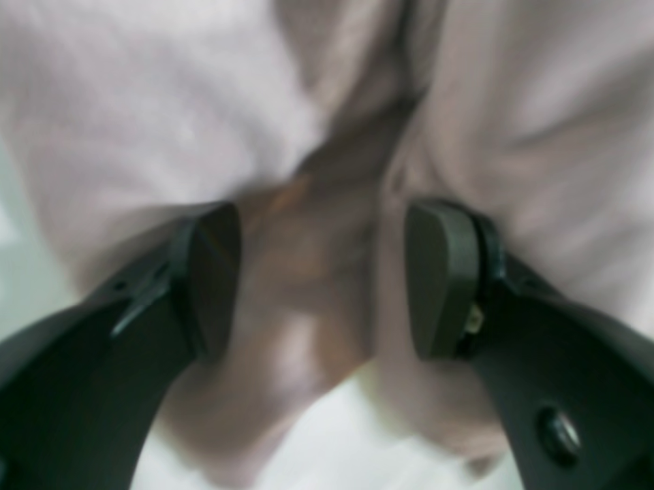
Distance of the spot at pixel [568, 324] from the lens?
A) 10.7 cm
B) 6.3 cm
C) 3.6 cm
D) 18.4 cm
B
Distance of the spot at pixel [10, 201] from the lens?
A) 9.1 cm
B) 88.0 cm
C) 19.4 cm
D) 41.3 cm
A
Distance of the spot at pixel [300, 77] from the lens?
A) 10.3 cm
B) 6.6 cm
A
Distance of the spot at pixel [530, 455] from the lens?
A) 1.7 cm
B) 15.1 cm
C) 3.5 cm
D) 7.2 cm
D
